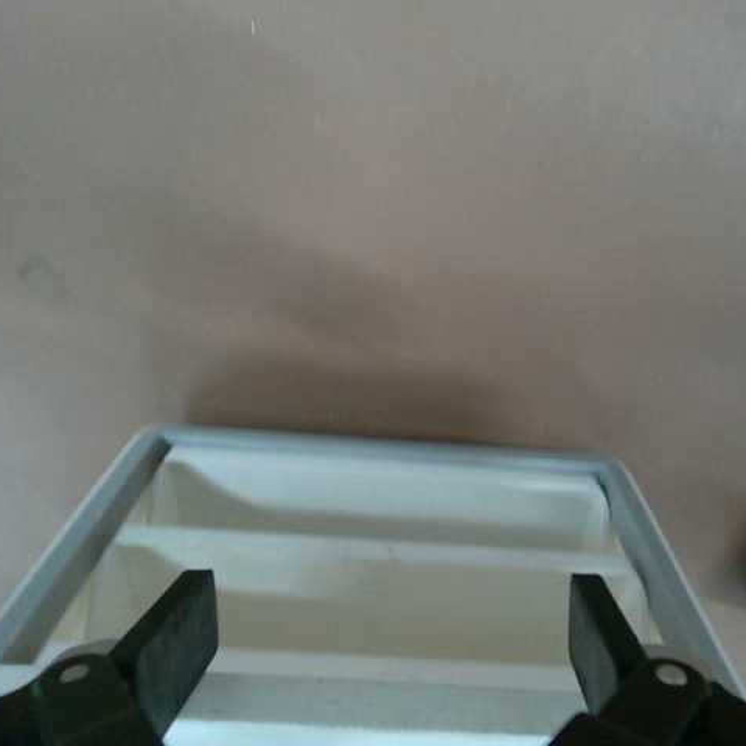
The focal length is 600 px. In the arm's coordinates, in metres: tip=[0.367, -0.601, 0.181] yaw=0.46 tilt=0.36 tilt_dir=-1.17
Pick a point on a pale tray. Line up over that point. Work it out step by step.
Pale tray: at (397, 513)
Spot straight below the gripper: (417, 344)
Error right in the image ~ -0.014 m
Error up in the image ~ -0.098 m
Image right, in the arm's axes = (cos(yaw), sin(yaw)) = (cos(0.46), sin(0.46)) = (0.896, 0.444)
Image up, in the arm's axes = (-sin(yaw), cos(yaw)) = (-0.444, 0.896)
Move = error right * image right + error up * image up = -0.014 * (0.896, 0.444) + (-0.098) * (-0.444, 0.896) = (0.031, -0.094) m
New position = tip + move = (0.367, -0.601) + (0.031, -0.094) = (0.398, -0.695) m
Distance to move = sqrt(0.031**2 + (-0.094)**2) = 0.099 m
Lined up to begin with (within 0.02 m)? 0.099 >= 0.02, so no
